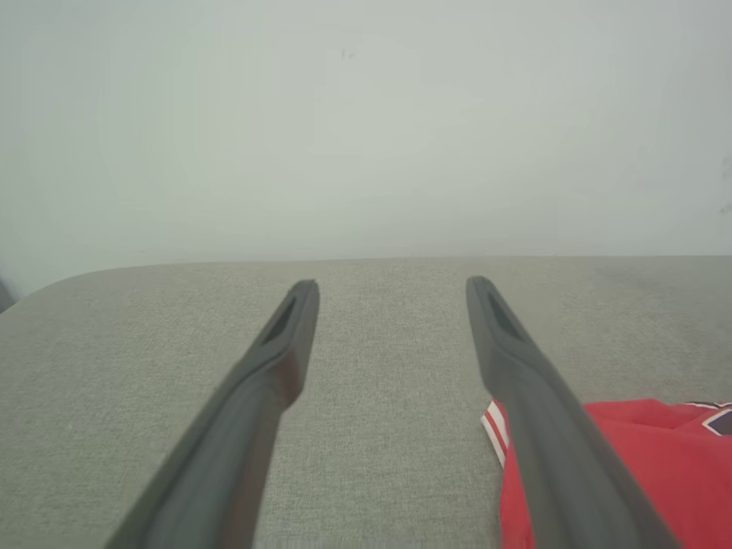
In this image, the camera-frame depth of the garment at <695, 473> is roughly 17.6cm.
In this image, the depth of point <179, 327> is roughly 38.6cm.
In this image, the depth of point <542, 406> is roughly 6.5cm.
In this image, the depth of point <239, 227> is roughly 68.3cm.
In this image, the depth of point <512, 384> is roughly 7.2cm.
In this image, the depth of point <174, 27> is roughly 53.1cm.
